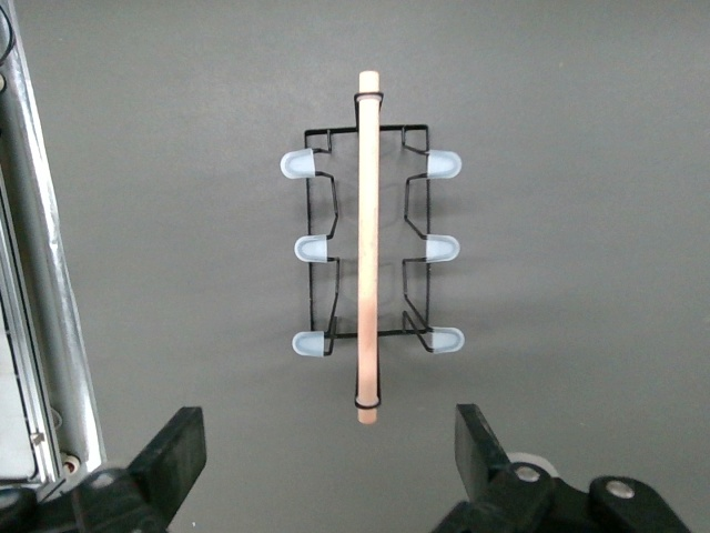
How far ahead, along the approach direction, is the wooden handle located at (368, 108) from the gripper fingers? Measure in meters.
0.13 m
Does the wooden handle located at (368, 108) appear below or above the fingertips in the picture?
Above
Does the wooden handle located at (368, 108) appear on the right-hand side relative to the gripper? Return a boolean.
True
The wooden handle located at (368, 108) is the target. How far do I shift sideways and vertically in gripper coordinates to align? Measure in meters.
Right 0.02 m, up 0.16 m
